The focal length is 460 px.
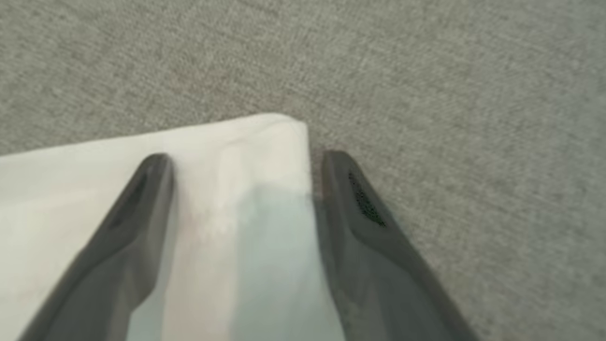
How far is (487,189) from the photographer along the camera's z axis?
11.3 centimetres

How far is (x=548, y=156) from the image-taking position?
11.8 centimetres

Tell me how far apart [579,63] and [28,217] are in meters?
0.140

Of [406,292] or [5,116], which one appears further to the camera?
[5,116]

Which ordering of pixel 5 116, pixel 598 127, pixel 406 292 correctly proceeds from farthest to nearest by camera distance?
1. pixel 598 127
2. pixel 5 116
3. pixel 406 292

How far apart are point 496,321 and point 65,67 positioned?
4.45 inches

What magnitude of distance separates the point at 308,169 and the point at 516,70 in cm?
5.8

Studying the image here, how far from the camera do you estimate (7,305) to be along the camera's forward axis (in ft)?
0.323

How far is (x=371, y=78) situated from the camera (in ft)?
0.379

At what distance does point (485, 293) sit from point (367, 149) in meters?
0.039

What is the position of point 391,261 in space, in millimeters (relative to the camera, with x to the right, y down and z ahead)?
(15, 15, 84)

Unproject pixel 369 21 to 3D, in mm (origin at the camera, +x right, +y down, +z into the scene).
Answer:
(17, -38, 119)

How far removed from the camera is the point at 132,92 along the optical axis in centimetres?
10.6

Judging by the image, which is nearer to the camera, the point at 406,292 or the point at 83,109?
the point at 406,292

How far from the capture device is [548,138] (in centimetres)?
11.9

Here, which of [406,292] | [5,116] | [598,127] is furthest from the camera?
[598,127]

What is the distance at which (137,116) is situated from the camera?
0.105 meters

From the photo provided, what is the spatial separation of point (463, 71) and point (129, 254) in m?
0.089

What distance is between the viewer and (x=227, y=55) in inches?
4.38

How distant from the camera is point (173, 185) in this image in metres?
0.106

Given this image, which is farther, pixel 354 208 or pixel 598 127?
pixel 598 127

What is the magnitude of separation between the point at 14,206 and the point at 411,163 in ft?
0.306

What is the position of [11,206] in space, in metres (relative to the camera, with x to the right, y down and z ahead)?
(-0.069, 0.009, 0.101)
